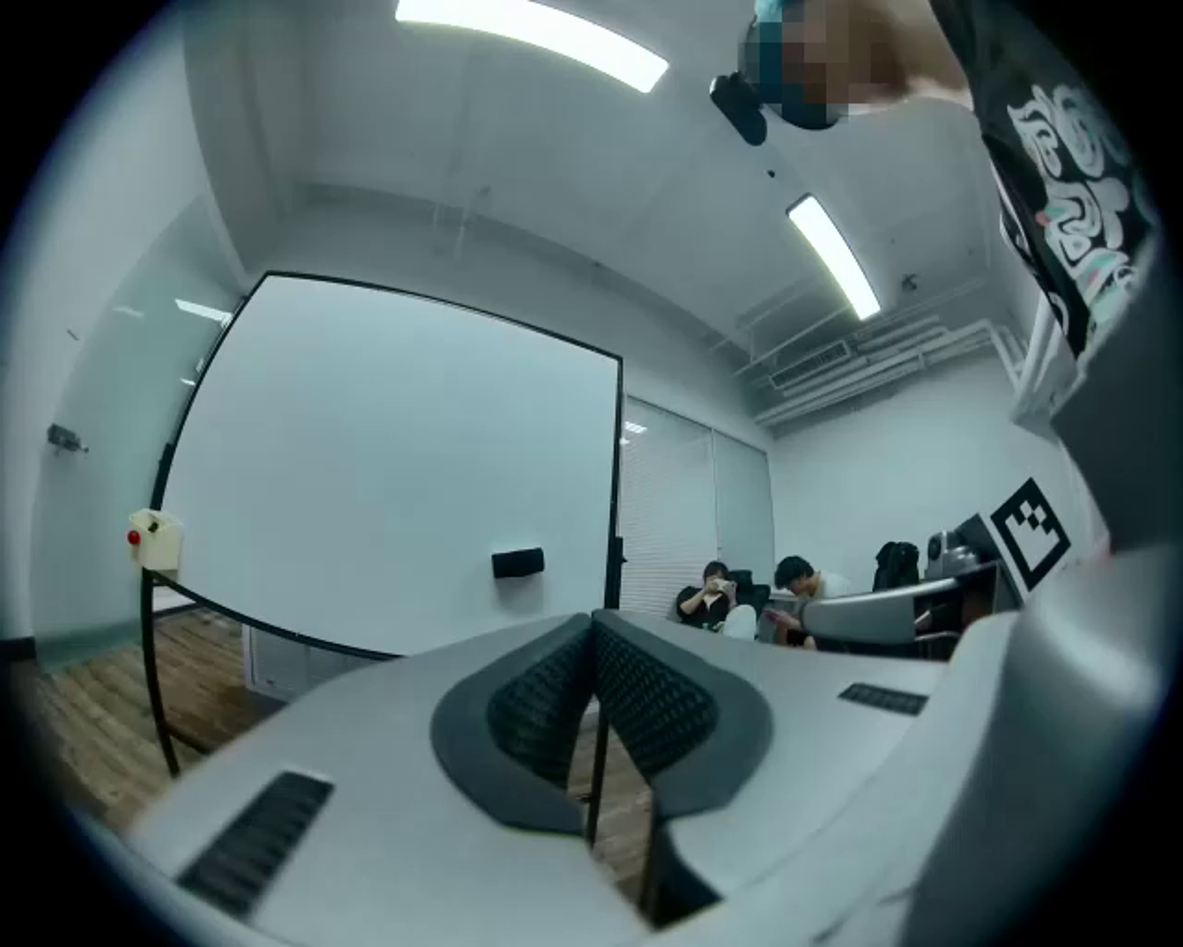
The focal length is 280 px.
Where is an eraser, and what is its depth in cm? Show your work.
Pixel: (520, 561)
Opposite edges: (493, 567), (544, 560)
Size in the image = sqrt((544 - 493)^2 + (567 - 560)^2) = 51 px
Actual size ≈ 10.7 cm
Distance from the camera = focal length * actual size / size in the image = 280 * 10.7 / 51 = 58.7 cm
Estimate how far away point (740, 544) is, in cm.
274.2
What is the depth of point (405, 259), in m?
1.535
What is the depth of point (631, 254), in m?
2.090
